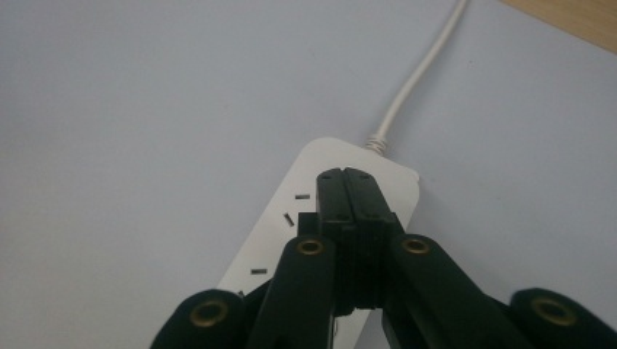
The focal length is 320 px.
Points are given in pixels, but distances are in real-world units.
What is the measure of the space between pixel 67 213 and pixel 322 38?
218mm

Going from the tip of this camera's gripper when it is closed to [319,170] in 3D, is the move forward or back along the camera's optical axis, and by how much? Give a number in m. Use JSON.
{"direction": "forward", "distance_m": 0.054}

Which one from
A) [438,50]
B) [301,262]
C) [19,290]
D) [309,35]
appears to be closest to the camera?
[301,262]

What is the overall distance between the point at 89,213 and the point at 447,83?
255 millimetres

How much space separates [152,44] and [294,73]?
128 mm

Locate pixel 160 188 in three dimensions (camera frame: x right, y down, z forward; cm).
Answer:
(-9.6, 0.9, 20.5)

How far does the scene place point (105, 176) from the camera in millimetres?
212

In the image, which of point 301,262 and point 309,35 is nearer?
point 301,262

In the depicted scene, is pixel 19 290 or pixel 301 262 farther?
pixel 19 290

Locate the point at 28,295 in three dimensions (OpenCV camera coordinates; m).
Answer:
(-0.162, 0.071, 0.183)

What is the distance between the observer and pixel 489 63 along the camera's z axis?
225 millimetres

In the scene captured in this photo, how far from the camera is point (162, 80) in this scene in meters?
0.24

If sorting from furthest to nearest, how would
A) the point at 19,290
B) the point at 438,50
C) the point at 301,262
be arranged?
the point at 438,50 > the point at 19,290 > the point at 301,262

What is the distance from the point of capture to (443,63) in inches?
9.02

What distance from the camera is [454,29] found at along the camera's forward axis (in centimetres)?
24.2

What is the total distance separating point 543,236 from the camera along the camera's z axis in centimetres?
17.4

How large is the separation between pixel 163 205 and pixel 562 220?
0.774ft

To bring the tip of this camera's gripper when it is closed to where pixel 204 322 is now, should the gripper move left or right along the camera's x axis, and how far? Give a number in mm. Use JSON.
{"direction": "left", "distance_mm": 27}

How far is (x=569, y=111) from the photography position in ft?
0.67

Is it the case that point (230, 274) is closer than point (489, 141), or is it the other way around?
point (230, 274)

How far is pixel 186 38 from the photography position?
263 millimetres

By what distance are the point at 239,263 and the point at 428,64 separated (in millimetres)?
183

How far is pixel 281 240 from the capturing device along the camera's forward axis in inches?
6.00

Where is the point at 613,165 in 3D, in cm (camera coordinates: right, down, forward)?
(18.3, -0.6, 18.9)

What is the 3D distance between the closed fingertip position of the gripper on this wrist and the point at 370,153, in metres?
0.06

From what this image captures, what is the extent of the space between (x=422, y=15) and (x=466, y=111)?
0.313 feet

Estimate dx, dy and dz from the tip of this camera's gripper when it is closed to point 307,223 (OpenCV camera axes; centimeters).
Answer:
(-0.9, 0.7, -2.7)
